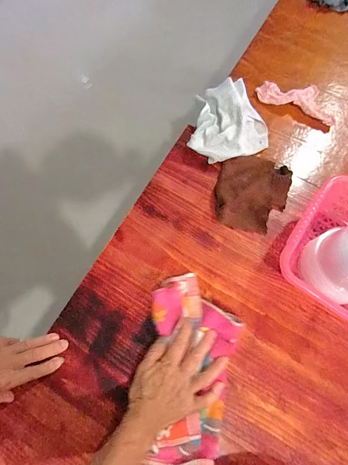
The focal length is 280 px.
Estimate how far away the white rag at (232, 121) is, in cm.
56.5
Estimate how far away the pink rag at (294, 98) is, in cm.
60.5
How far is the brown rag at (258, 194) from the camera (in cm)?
51.6
